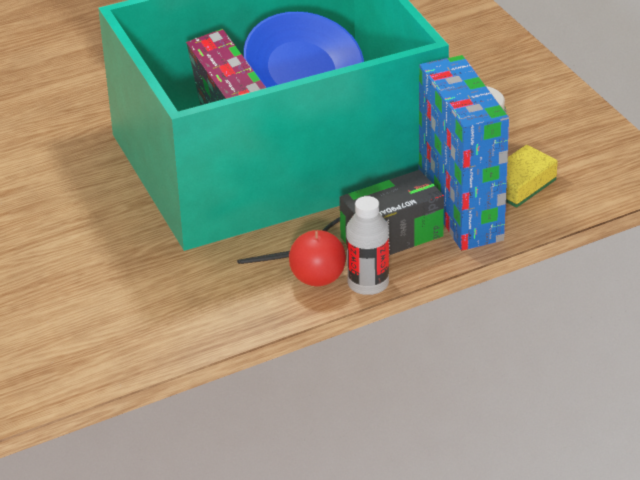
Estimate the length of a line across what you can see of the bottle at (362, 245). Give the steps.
Real span ≈ 5.3 cm
Opposite edges: (347, 245), (388, 245)
Span in pixels = 388 − 347 = 41 px
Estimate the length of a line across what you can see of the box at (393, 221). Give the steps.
Real span ≈ 9.5 cm
Opposite edges: (381, 183), (403, 250)
Span in pixels = √((403 − 381)² + (250 − 183)²) = 71 px
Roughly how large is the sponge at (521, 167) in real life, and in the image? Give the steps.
Real span ≈ 6.6 cm
Opposite edges: (512, 154), (538, 191)
Span in pixels = √((538 − 512)² + (191 − 154)²) = 45 px
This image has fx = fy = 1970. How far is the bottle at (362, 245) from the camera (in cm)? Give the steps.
Depth = focal length × real span ÷ span in pixels = 1970 × 5.3 ÷ 41 = 254.7 cm
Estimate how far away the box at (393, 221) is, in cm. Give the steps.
Depth = focal length × real span ÷ span in pixels = 1970 × 9.5 ÷ 71 = 263.6 cm
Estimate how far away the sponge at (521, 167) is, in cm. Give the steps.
Depth = focal length × real span ÷ span in pixels = 1970 × 6.6 ÷ 45 = 288.9 cm
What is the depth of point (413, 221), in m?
2.654
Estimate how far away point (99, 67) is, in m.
3.045
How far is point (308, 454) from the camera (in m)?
3.276
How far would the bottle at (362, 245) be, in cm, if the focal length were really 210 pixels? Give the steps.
Depth = focal length × real span ÷ span in pixels = 210 × 5.3 ÷ 41 = 27.1 cm
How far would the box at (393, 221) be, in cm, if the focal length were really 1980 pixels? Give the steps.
Depth = focal length × real span ÷ span in pixels = 1980 × 9.5 ÷ 71 = 264.9 cm
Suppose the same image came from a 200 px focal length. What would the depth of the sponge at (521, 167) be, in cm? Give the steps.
Depth = focal length × real span ÷ span in pixels = 200 × 6.6 ÷ 45 = 29.3 cm
